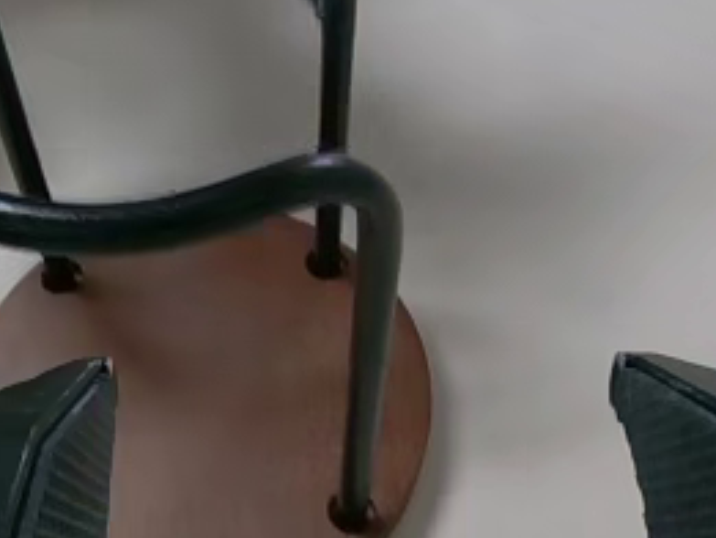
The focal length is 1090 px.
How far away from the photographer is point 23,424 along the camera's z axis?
79 mm

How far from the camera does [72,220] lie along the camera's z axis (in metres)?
0.124

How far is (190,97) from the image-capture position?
299 millimetres

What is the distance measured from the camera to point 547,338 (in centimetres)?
26.8

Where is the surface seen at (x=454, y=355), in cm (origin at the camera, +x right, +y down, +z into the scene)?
(2.3, 2.1, 26.3)

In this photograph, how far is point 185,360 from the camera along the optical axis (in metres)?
0.249

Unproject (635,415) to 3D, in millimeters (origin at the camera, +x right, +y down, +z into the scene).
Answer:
(25, 14, 102)

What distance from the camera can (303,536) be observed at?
228 mm

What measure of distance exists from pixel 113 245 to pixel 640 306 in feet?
0.587

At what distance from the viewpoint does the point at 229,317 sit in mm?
257

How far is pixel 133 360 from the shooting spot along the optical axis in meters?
0.248

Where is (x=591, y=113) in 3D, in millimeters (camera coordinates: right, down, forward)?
(64, -43, 309)

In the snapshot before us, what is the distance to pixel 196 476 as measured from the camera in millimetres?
234
